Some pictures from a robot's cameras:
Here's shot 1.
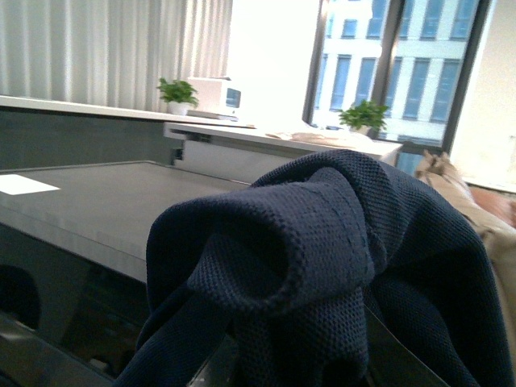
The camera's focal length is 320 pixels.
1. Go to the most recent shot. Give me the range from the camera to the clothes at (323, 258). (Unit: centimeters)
6.0 centimetres
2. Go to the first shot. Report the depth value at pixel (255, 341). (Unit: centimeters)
6.1 centimetres
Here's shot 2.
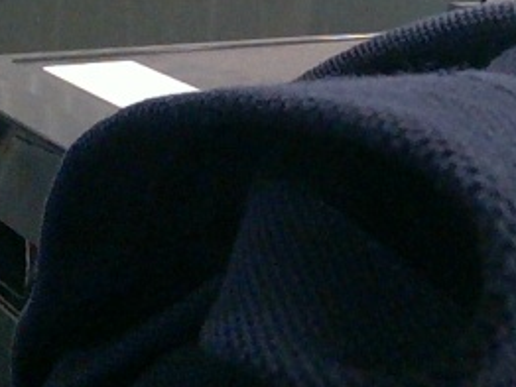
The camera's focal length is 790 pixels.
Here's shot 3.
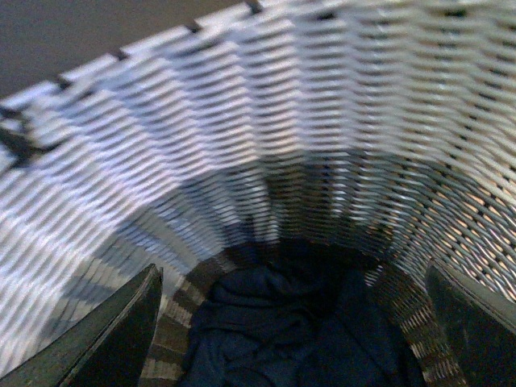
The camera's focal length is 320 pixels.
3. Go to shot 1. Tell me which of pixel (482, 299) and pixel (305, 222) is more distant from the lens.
Pixel (482, 299)
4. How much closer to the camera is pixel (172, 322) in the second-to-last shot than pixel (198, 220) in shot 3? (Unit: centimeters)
22.2 centimetres
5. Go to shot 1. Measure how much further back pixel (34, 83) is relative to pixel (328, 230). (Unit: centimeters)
163.1 centimetres
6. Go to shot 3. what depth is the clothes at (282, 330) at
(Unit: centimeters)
39.0 centimetres
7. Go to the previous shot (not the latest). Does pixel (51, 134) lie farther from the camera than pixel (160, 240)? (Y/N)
Y
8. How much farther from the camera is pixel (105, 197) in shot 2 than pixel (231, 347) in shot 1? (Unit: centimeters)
2.9 centimetres
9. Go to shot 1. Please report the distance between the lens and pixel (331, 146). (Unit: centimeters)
74.1 centimetres
